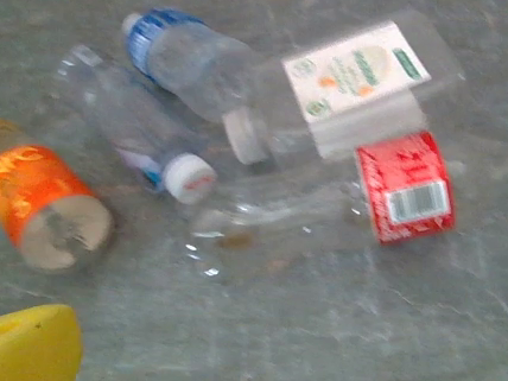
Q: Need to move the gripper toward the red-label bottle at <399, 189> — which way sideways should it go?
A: Right
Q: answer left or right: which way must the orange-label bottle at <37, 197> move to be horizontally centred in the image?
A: Right
